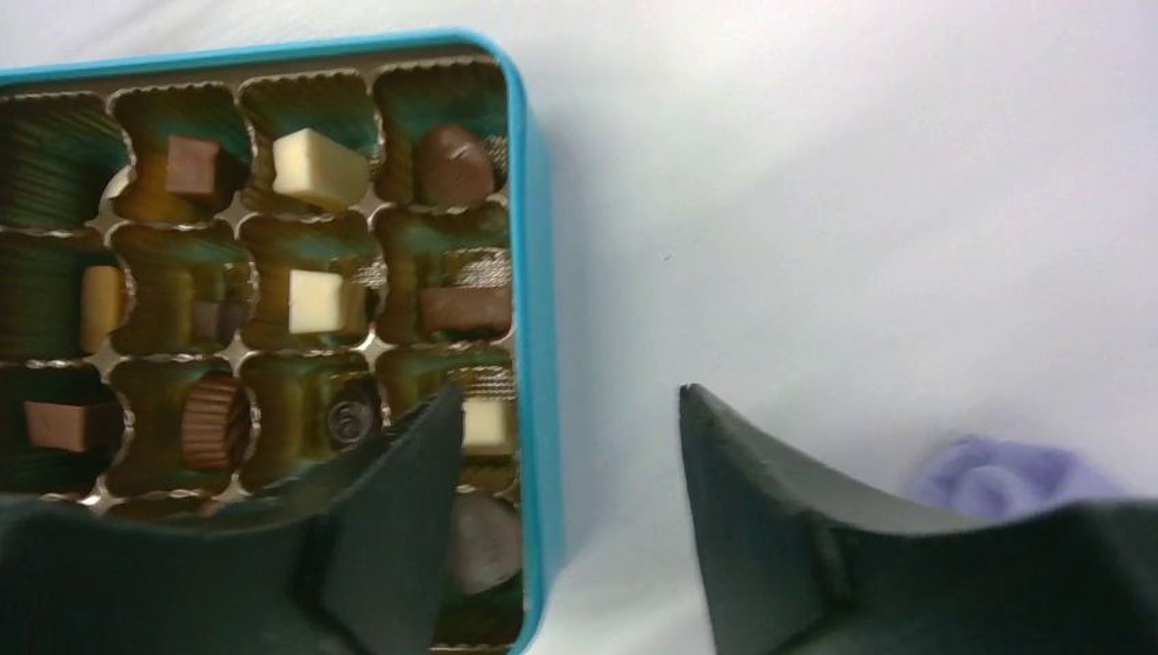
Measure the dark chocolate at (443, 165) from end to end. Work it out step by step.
Physical size ≈ 2.6 cm
Edges: (414, 165), (490, 165)
Size in pixels = 490 - 414 = 76 px
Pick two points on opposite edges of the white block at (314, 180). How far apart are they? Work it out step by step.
Physical size ≈ 2.3 cm
Edges: (307, 203), (329, 140)
Size in pixels = sqrt((329 - 307)^2 + (203 - 140)^2) = 67 px
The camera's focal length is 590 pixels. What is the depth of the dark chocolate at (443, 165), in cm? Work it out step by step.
Distance = focal length * physical size / size in pixels = 590 * 2.6 / 76 = 20.2 cm
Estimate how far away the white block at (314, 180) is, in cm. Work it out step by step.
Distance = focal length * physical size / size in pixels = 590 * 2.3 / 67 = 20.3 cm
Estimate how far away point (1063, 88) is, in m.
0.212
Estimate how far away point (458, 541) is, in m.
0.182
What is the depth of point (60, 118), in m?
0.191
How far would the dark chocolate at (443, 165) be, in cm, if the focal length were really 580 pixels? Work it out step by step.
Distance = focal length * physical size / size in pixels = 580 * 2.6 / 76 = 19.8 cm
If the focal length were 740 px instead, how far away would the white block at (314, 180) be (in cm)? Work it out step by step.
Distance = focal length * physical size / size in pixels = 740 * 2.3 / 67 = 25.4 cm
